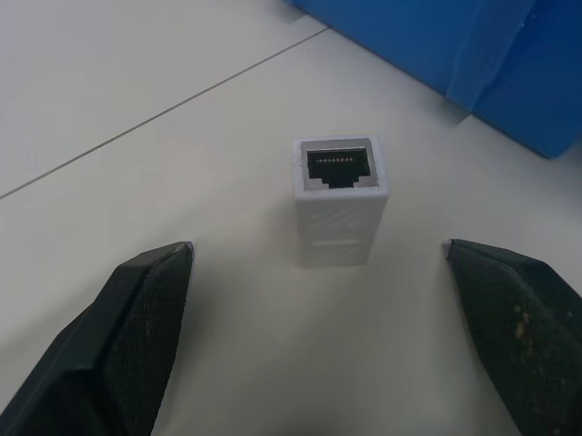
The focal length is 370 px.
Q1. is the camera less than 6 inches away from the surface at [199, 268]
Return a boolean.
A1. True

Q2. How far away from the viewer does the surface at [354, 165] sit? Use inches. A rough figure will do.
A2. Around 3 inches

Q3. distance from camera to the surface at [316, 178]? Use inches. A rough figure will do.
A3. Around 3 inches

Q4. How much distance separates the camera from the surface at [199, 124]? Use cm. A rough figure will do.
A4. Around 14 centimeters

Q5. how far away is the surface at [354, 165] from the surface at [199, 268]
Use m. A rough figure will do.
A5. Around 0.05 meters

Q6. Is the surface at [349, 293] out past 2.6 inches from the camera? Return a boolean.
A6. True

